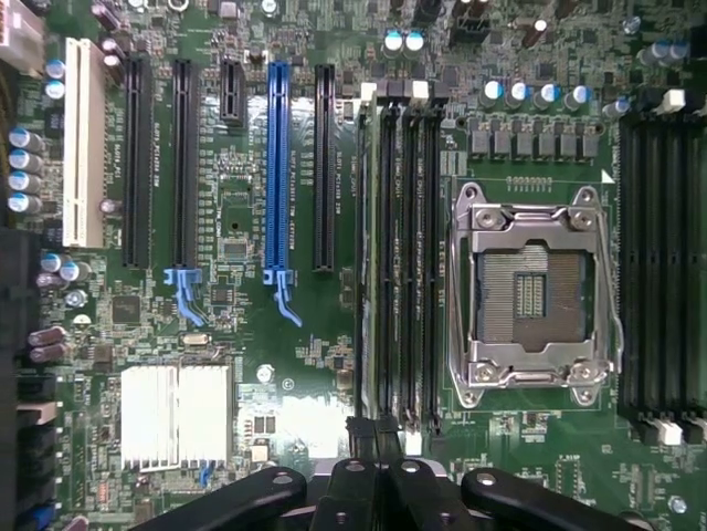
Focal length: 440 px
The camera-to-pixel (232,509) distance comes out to 8.1 cm.
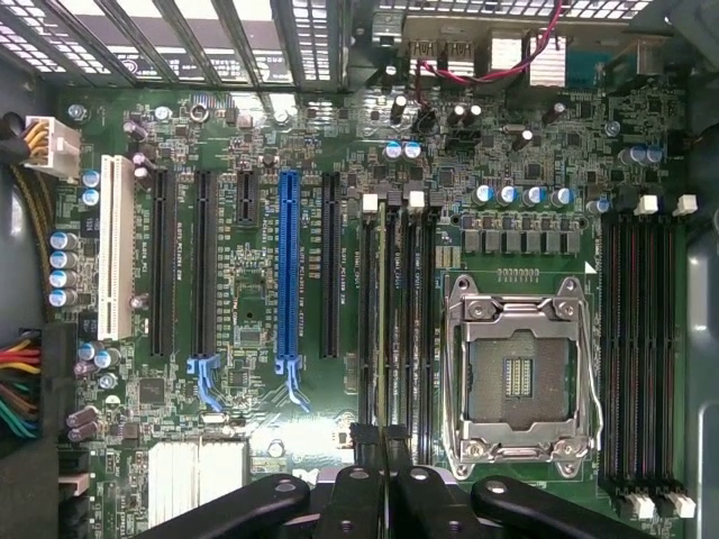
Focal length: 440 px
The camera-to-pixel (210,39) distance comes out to 17.6 cm.
